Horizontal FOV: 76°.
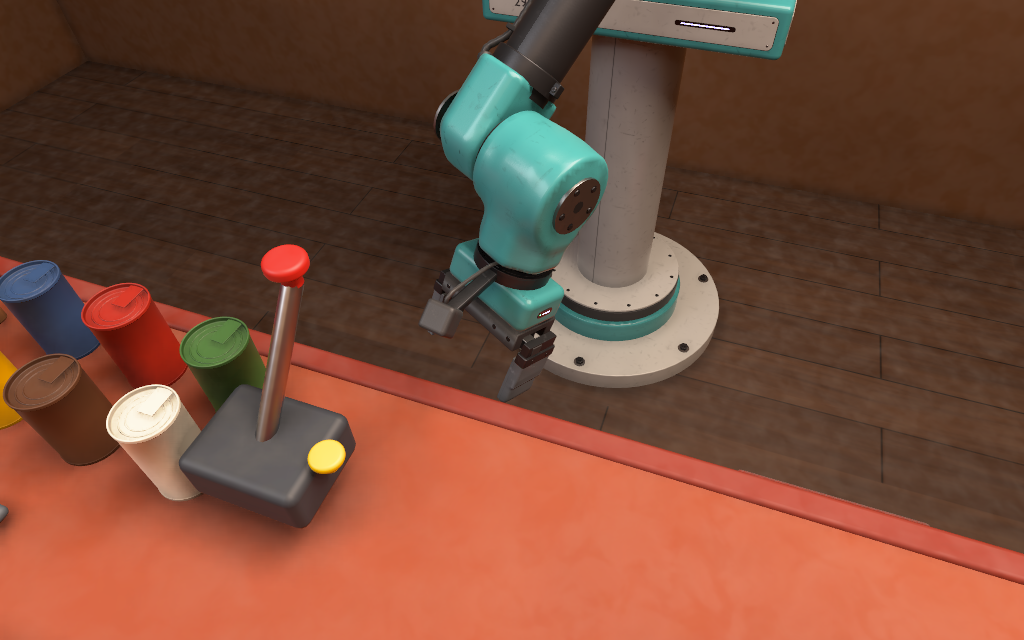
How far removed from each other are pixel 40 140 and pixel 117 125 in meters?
0.250

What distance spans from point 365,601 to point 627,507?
204mm

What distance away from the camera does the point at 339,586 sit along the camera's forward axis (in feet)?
1.535

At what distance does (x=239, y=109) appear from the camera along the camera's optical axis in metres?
2.377

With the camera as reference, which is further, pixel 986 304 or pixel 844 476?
pixel 986 304

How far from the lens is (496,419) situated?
55.7 cm

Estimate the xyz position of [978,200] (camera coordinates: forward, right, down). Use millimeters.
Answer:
(1812, 1294, -331)

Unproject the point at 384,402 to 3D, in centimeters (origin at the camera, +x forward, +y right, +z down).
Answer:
(57.6, -11.2, 7.3)

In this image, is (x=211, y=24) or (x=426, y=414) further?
(x=211, y=24)

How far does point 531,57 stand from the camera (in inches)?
19.98

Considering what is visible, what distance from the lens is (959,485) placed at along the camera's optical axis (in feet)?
4.300

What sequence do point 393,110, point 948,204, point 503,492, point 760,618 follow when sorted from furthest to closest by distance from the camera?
point 393,110, point 948,204, point 503,492, point 760,618

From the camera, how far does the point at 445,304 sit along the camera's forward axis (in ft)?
1.616

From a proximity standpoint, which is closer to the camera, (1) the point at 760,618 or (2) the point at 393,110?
(1) the point at 760,618

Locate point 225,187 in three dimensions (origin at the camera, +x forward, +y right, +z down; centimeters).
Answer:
(205.4, -90.1, -41.7)

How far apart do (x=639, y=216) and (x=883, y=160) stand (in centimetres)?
92.6

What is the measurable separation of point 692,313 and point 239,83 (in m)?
1.925

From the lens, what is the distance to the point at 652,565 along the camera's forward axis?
47.3cm

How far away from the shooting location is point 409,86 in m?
2.207

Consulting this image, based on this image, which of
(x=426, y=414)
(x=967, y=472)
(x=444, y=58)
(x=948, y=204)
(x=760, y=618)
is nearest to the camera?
(x=760, y=618)

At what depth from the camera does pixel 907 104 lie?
5.582 feet

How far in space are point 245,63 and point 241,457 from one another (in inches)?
91.32

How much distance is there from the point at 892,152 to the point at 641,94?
41.06 inches
